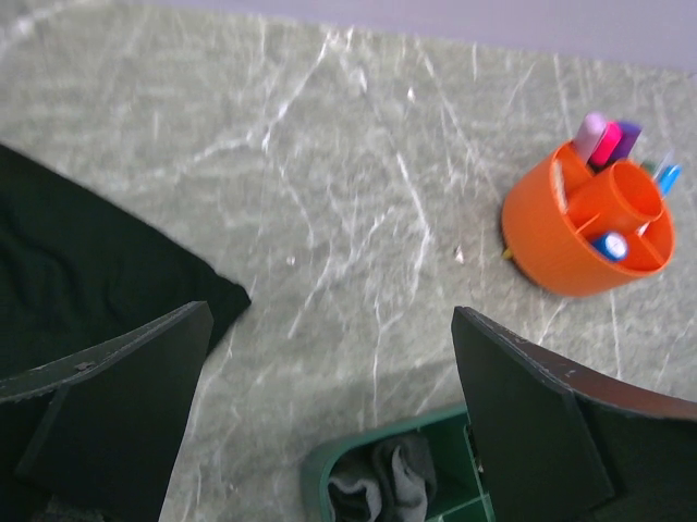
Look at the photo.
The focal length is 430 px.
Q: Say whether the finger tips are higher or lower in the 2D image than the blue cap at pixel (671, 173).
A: lower
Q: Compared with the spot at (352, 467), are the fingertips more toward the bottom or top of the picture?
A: top
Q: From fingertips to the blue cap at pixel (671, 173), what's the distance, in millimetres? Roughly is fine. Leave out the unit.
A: 440
